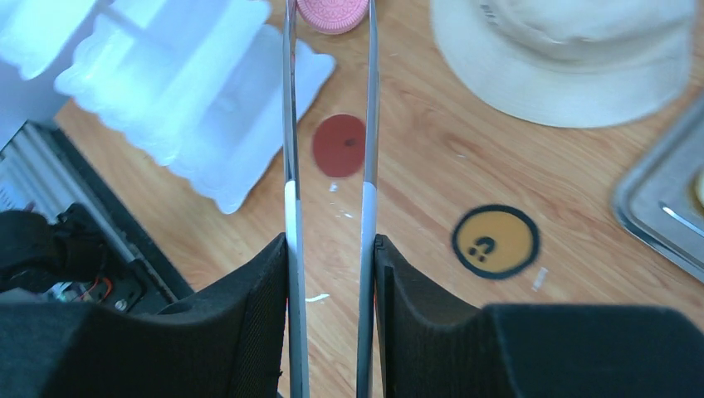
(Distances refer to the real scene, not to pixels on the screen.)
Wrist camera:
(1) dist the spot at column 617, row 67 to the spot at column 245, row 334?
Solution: 43.2 centimetres
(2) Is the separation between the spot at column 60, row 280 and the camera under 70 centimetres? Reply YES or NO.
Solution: YES
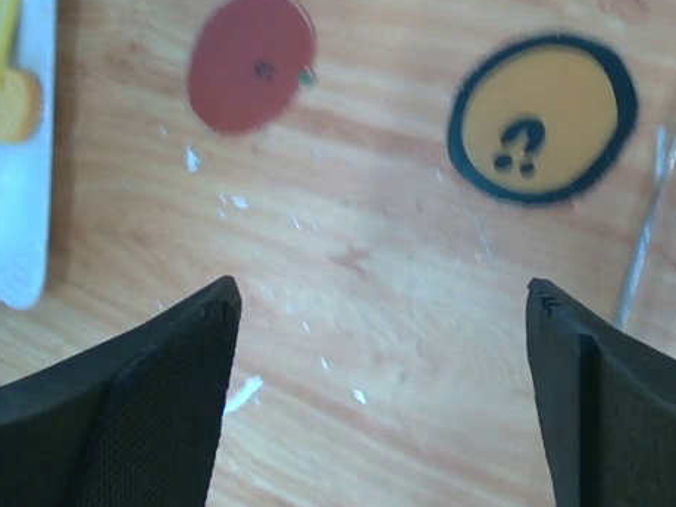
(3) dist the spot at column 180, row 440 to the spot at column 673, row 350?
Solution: 23.4 centimetres
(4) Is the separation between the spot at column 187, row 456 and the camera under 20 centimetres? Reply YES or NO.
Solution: YES
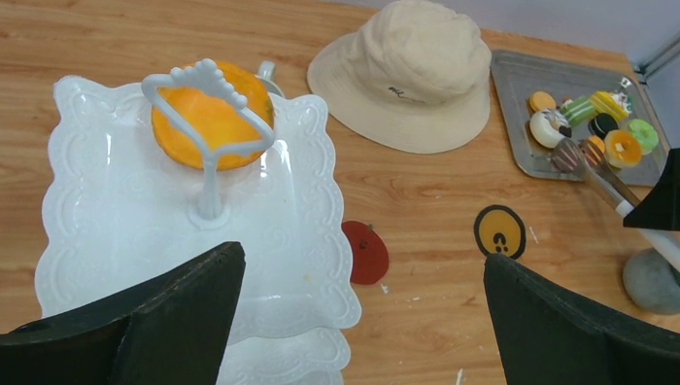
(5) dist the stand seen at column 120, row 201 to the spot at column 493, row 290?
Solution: 18.1 centimetres
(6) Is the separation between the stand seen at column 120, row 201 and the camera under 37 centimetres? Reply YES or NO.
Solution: YES
